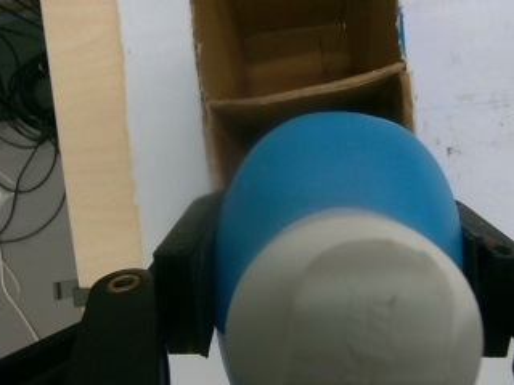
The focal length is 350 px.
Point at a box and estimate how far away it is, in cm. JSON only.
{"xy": [297, 56], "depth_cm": 31.6}
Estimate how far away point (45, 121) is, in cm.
88.2
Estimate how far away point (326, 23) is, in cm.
31.2
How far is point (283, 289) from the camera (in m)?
0.057
